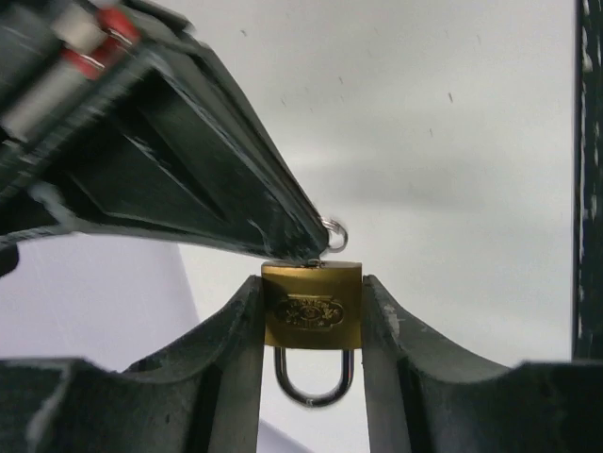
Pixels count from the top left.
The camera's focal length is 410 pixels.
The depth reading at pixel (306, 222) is 13.5 centimeters.
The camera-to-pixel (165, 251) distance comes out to 85.5 centimeters.
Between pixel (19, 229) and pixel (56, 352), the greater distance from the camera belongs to pixel (56, 352).
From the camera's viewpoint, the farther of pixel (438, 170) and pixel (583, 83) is pixel (438, 170).
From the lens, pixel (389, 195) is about 42.7 centimeters away.
